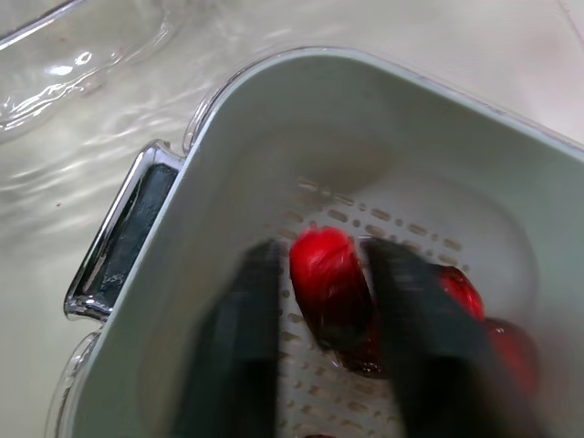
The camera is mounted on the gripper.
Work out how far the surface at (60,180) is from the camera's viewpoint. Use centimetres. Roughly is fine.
Depth: 16 centimetres.
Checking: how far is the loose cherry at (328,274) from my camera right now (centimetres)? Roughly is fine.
Looks like 9 centimetres.
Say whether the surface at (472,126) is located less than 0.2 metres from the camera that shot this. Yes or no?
yes
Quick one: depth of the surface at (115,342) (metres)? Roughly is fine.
Roughly 0.09 metres.
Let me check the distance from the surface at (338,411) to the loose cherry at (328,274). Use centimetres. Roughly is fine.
I get 6 centimetres.
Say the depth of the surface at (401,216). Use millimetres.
The depth is 148 millimetres.
